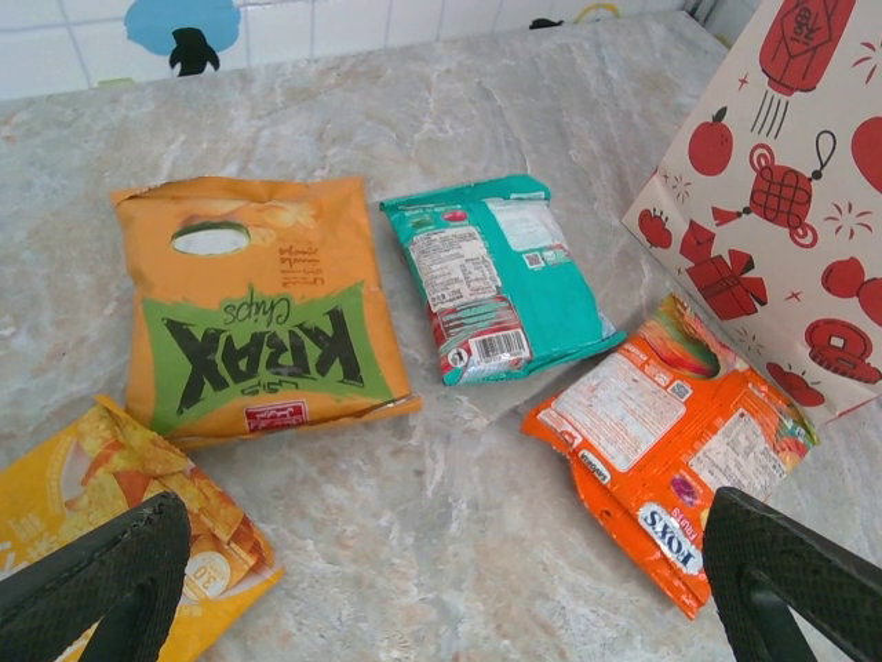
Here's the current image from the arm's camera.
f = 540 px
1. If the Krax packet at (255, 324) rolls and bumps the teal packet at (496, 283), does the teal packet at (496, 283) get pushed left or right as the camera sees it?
right
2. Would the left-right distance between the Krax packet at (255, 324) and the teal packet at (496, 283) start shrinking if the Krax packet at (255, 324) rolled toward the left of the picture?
no
